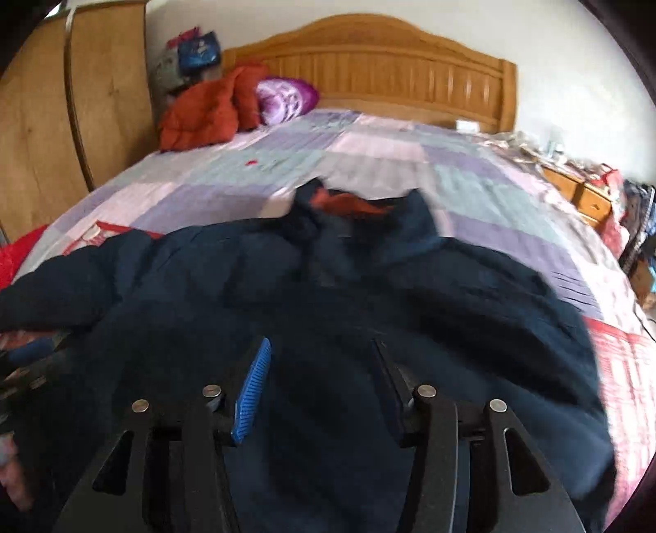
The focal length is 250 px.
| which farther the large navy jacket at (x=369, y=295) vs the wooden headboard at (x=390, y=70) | wooden headboard |
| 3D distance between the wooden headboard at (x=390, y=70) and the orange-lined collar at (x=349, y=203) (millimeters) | 1383 |
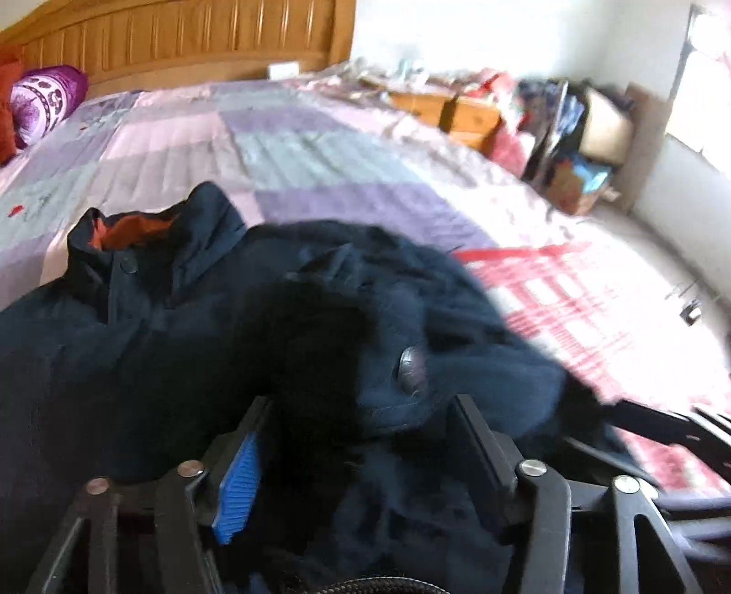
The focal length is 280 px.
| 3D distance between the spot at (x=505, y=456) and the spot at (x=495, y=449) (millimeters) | 4 |
